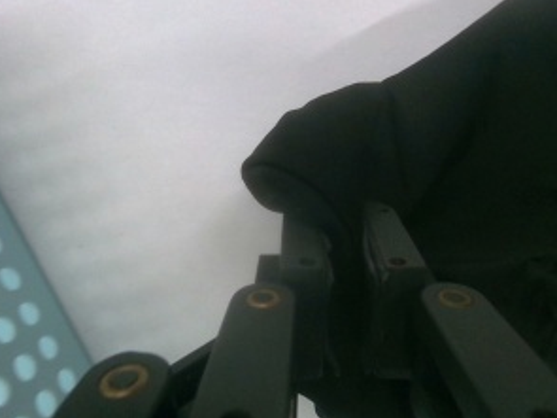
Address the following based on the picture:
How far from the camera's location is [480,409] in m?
0.050

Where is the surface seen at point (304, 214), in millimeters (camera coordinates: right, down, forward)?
(7, 1, 106)

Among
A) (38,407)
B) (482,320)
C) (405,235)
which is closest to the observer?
(482,320)

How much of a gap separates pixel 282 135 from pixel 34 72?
0.122 meters

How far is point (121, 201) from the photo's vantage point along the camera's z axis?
180 millimetres

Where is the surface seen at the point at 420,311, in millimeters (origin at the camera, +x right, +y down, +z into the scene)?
(25, 18, 71)

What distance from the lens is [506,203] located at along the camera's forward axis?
17.7cm

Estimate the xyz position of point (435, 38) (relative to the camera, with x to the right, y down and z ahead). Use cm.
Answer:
(6.9, -7.4, 17.5)

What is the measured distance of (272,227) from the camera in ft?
0.604

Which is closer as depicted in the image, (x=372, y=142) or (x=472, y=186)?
(x=372, y=142)

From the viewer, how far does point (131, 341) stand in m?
0.189

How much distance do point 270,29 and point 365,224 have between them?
0.354 ft

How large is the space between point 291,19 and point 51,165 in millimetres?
119

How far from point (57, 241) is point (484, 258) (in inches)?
7.36

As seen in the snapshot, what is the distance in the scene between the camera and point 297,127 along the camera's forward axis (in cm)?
11.9

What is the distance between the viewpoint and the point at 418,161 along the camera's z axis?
0.164 metres

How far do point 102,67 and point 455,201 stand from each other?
0.160 meters

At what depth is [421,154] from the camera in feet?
0.540

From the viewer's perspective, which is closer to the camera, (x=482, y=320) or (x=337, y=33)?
(x=482, y=320)

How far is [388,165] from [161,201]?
0.319 feet

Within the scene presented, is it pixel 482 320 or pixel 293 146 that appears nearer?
pixel 482 320

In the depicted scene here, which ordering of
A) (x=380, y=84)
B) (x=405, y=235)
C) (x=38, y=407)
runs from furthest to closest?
(x=380, y=84) > (x=38, y=407) > (x=405, y=235)

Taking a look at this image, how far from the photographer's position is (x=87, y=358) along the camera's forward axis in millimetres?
184
